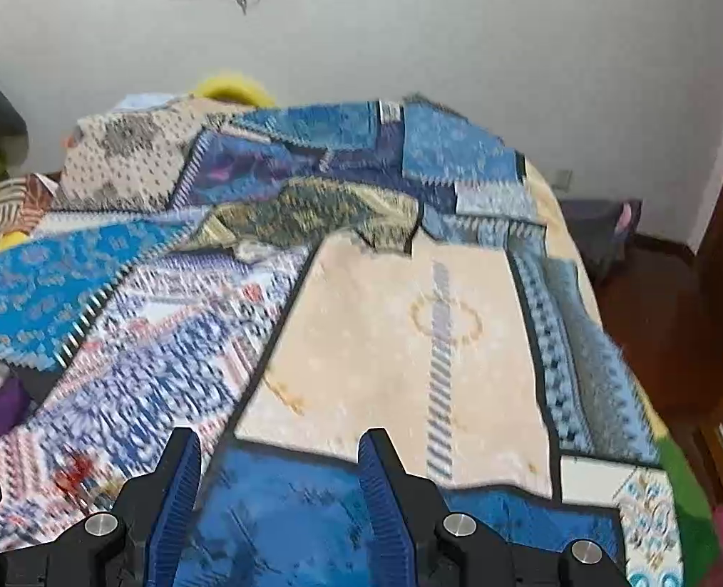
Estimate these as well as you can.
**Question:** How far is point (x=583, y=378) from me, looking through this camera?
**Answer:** 0.268 metres

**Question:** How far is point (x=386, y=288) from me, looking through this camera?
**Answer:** 0.329 metres

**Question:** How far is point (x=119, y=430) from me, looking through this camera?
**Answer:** 0.185 metres

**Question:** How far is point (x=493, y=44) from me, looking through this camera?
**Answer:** 1.271 metres

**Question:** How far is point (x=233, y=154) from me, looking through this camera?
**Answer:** 0.647 metres

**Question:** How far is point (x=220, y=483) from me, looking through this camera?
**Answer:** 0.172 metres

